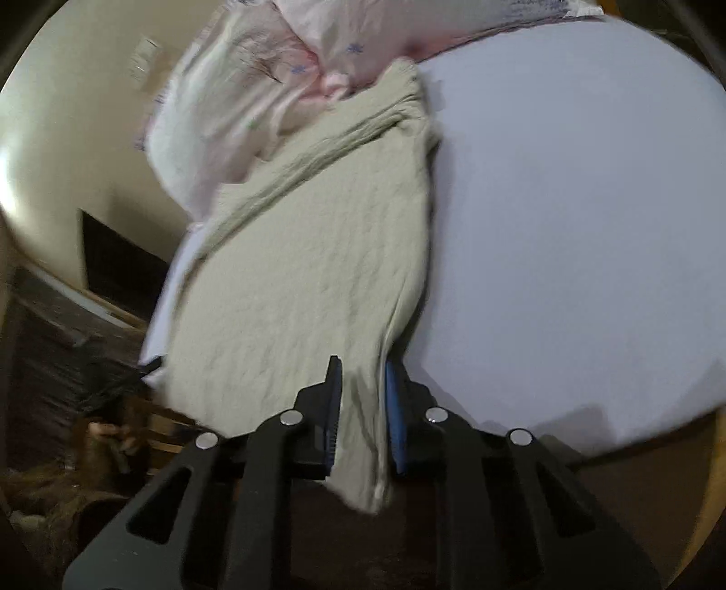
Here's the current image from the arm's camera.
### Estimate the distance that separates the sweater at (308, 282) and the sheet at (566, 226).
5.9 inches

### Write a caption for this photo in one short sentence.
A black gripper is positioned around the edge of a cream item on a pale surface.

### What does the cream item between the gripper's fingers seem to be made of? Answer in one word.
Fabric

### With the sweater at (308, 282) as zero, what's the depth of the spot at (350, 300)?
-1.3 inches

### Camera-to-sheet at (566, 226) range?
3.3 inches

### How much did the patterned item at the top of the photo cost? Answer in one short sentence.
I can't tell its price from the photo.

